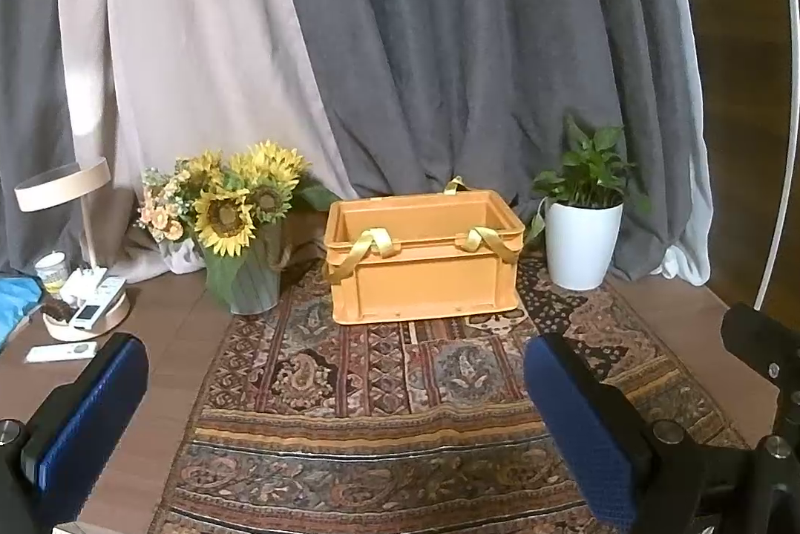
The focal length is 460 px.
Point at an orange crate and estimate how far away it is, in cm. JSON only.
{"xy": [424, 259], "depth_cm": 64.4}
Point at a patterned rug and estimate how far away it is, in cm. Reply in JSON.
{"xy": [378, 414], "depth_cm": 50.5}
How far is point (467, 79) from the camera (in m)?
0.721
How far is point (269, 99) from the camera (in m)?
0.777
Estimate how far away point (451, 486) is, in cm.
39.0
